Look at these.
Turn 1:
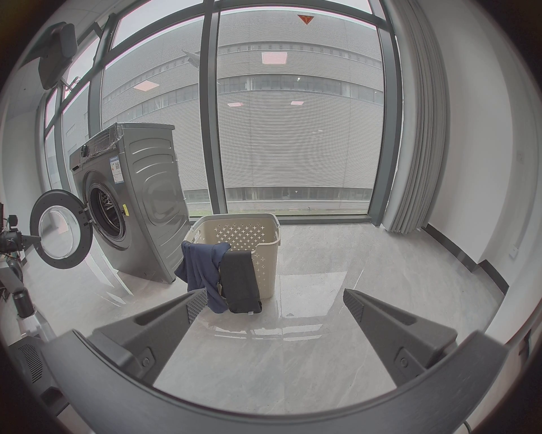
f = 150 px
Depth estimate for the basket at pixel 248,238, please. 76.7 centimeters.
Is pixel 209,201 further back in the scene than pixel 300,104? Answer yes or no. Yes.
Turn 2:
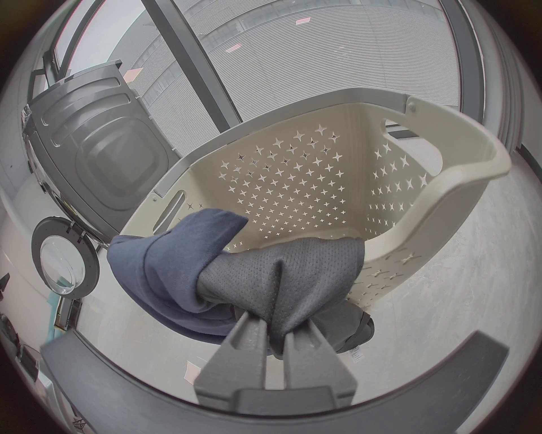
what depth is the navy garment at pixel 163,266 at 8.1 centimeters.
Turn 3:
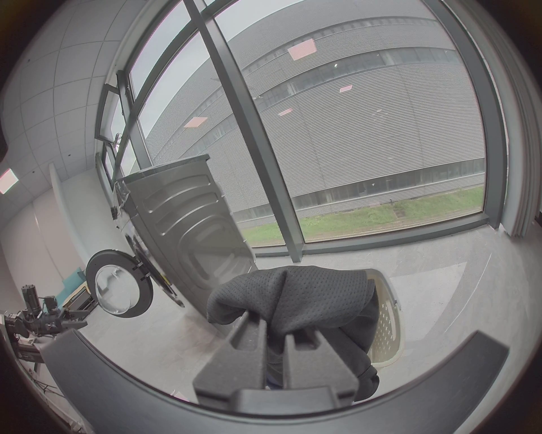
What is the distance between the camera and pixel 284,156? 88.4 centimeters.
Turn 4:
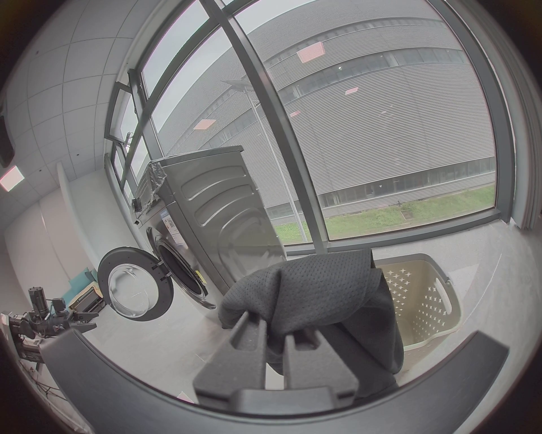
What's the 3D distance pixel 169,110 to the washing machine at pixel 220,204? 155.8 centimeters.
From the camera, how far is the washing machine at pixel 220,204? 47.0 centimeters.
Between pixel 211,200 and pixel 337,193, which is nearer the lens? Pixel 211,200.
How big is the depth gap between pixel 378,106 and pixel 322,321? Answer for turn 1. 37.5 centimeters.
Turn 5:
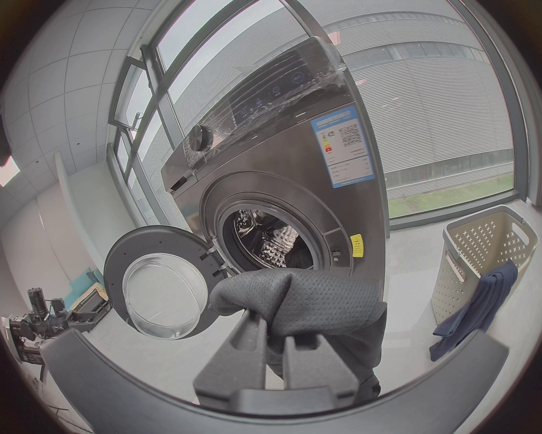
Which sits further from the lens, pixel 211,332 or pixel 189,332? Pixel 211,332.
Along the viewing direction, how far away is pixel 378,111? 63.1 centimeters.
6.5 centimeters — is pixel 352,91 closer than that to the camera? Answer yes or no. No.
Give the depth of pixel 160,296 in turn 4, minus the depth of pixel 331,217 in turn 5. 37.6 centimeters.
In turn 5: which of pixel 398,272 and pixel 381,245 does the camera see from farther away Pixel 398,272.
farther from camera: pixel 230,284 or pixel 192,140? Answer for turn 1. Pixel 192,140.
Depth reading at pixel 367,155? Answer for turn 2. 21.3 centimeters.
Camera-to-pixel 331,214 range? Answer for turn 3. 94.0 centimeters.
